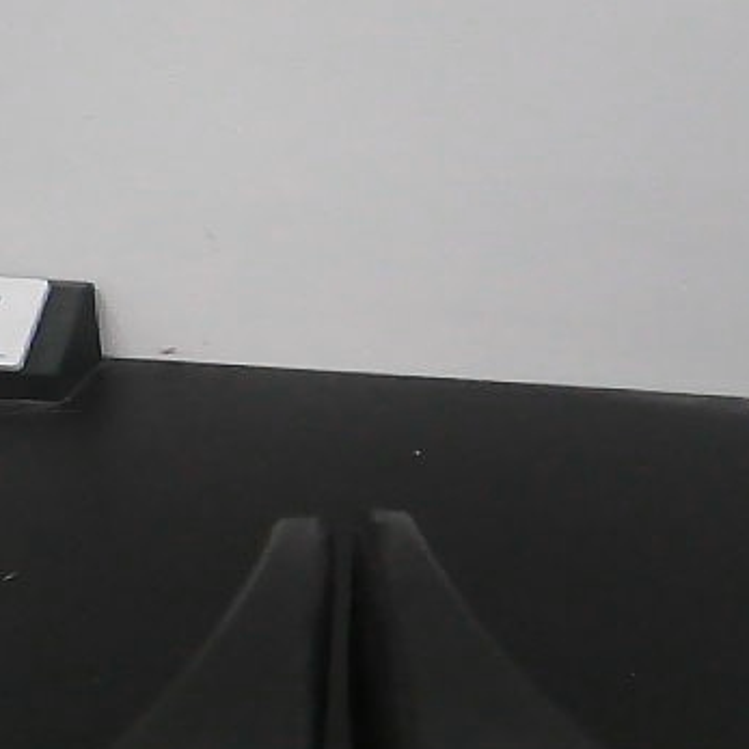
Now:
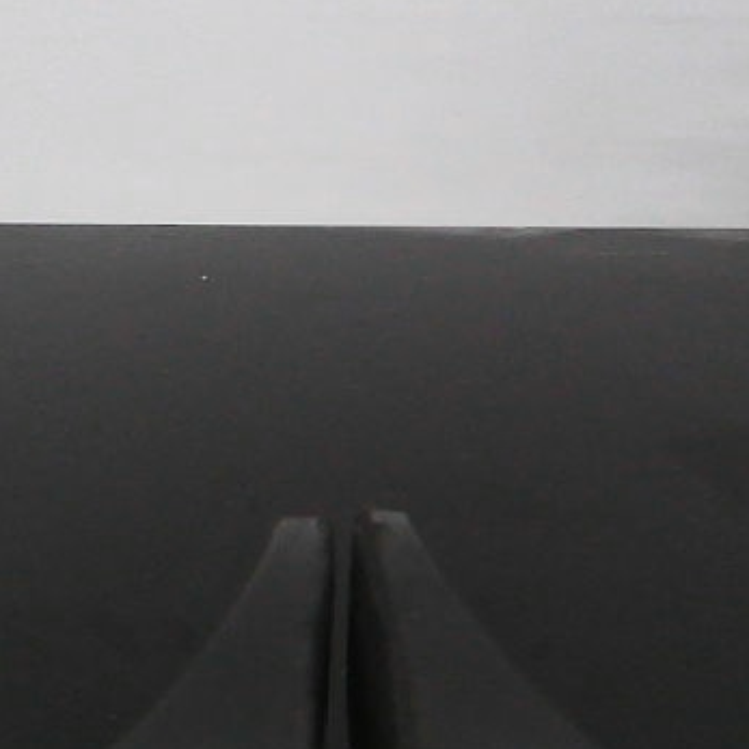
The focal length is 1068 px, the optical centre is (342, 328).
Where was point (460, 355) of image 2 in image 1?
[684, 582]
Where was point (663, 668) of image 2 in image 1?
out of view
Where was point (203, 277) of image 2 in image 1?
[417, 451]
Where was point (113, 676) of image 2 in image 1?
out of view
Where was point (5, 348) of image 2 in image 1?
[230, 536]
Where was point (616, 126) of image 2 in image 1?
out of view
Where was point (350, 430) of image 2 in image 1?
[569, 683]
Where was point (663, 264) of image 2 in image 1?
out of view
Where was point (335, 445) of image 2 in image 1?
[554, 704]
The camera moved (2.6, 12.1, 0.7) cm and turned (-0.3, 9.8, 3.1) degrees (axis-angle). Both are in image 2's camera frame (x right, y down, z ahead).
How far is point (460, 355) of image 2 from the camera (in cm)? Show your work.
In image 1: (684, 582)
Lens distortion: small
Without the rotation = (684, 582) rotated by (0.3, -9.8, -3.1) degrees = (503, 553)
Disparity in y = 553 - 355 = 198 px
Pixels from centre = 553 - 328 = 225 px
Depth = (focal length × move down - pixels from centre × move ahead) / disparity = (1068 × 12.1 - 225 × 0.7) / 198 = (12922.8 - 157.5) / 198 = 12765.3 / 198 = 64.5 cm
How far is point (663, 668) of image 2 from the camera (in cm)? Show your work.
In image 1: out of view, so can't triangulate
Depth ≈ 39.1 cm
